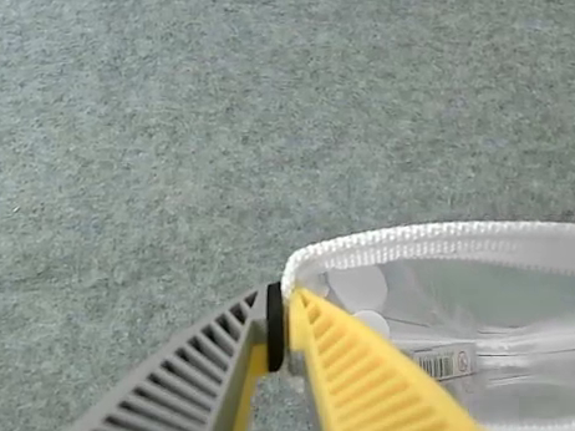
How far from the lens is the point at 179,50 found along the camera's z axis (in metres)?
0.355

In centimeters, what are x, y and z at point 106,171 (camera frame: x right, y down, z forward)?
(-10.3, -2.5, 32.7)

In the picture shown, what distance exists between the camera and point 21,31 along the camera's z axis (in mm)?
361

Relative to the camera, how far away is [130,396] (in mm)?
92

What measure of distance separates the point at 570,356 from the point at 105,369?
223 mm

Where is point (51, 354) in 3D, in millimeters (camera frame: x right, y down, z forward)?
(-120, 70, 293)

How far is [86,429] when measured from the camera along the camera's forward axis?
0.085m

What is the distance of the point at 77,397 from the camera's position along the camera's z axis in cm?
28.6

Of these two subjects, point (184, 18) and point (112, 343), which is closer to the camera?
point (112, 343)

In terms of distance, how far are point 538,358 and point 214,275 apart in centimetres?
18.9

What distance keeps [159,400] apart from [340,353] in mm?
34

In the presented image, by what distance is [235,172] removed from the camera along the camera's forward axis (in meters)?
0.326

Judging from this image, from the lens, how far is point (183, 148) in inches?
13.05

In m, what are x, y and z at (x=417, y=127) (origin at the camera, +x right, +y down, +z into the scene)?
(0.078, -0.052, 0.335)

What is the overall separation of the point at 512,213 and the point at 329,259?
0.703ft

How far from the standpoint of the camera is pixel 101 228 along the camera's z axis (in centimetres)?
31.6

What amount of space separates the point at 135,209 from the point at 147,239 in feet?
0.064

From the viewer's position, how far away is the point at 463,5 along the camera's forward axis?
0.364 m

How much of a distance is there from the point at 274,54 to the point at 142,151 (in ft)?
0.332
